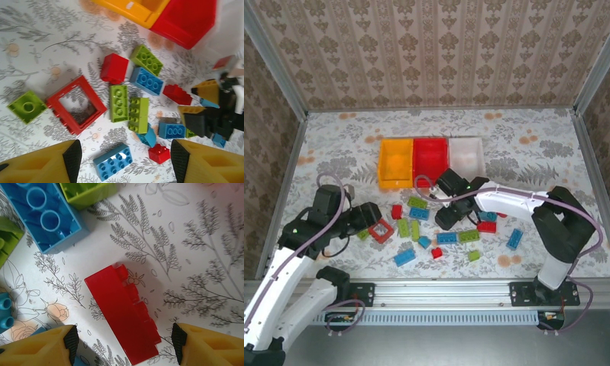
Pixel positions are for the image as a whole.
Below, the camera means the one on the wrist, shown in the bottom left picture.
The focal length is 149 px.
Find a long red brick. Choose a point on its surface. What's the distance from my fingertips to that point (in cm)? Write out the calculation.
Where the fingertips would meet: at (124, 331), depth ≈ 9.3 cm
Long red brick: at (122, 324), depth ≈ 9.2 cm
Forward = object depth - fingertip depth = 9.2 - 9.3 = -0.1 cm
Right of the fingertips ≈ -0.2 cm
Down from the fingertips ≈ -0.5 cm
Straight-line distance = √(forward² + right² + down²) = √((-0.1)² + (-0.2)² + (-0.5)²) = 0.5 cm
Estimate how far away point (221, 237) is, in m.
0.110
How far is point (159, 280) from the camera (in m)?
0.117
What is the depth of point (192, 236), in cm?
11.1
